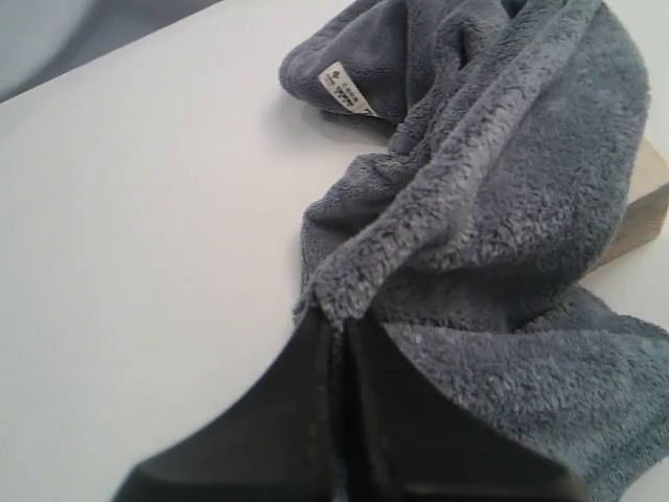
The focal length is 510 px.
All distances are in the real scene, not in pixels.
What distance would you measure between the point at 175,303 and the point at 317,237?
15.1cm

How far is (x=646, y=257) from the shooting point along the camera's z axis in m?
0.29

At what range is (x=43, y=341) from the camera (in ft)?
1.59

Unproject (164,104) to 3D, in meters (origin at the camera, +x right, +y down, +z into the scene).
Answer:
(-0.170, -0.125, 0.525)

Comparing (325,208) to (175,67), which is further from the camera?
(175,67)

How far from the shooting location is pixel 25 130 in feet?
2.05

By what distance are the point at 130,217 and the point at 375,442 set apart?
1.547 ft

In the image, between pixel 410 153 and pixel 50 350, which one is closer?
pixel 410 153

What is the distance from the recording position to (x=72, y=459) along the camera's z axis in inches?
16.54

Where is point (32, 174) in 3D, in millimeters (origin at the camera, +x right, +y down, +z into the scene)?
(-338, -61, 587)

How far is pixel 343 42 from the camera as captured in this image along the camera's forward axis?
0.37 meters

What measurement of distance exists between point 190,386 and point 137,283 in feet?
0.38

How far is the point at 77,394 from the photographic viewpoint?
44.2cm

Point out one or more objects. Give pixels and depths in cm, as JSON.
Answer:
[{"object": "cube", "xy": [643, 209], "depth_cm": 24.3}]

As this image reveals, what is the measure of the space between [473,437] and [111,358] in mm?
435

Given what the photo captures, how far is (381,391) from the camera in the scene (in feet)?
0.26

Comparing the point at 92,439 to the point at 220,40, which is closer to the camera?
the point at 92,439

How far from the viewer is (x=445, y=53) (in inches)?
11.76
